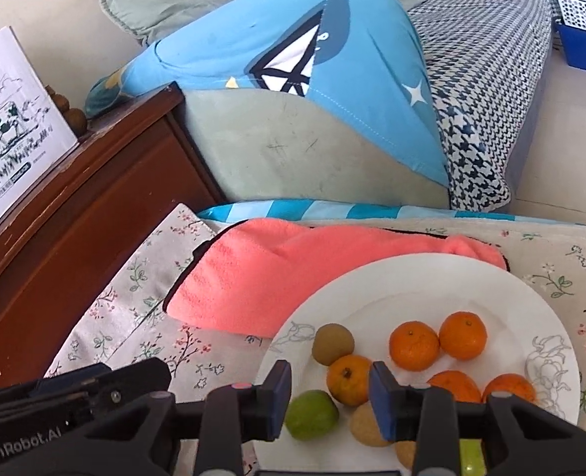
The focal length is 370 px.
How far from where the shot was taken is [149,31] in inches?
23.90

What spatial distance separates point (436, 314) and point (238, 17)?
1.046 ft

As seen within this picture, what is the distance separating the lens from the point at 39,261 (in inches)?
13.58

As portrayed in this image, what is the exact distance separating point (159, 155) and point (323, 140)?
0.221 meters

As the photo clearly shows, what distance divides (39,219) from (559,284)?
0.479 meters

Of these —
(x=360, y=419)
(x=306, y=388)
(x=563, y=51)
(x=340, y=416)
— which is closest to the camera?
(x=360, y=419)

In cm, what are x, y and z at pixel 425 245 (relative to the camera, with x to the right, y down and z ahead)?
(10.3, 0.5, 27.9)

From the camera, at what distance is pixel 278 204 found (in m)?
0.457

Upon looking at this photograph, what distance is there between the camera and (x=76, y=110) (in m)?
0.535

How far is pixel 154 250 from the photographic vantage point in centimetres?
43.4

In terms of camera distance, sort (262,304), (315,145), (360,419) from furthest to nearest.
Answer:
(315,145), (262,304), (360,419)

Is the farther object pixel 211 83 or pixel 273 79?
pixel 211 83

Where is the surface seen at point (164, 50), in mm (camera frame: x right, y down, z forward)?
(-166, -242, 414)

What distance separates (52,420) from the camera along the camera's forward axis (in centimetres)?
9.9

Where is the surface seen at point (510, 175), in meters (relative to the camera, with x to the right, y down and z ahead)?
(0.398, -0.127, 0.602)

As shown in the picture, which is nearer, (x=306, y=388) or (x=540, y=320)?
(x=540, y=320)

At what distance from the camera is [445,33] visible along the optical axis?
2.123ft

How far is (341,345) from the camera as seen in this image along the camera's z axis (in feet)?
0.752

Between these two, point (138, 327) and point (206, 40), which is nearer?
point (206, 40)

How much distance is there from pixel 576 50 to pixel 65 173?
1.733 m

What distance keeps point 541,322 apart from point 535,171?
79.3 centimetres

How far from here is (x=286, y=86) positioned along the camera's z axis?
0.340 meters

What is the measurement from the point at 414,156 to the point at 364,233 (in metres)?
0.090
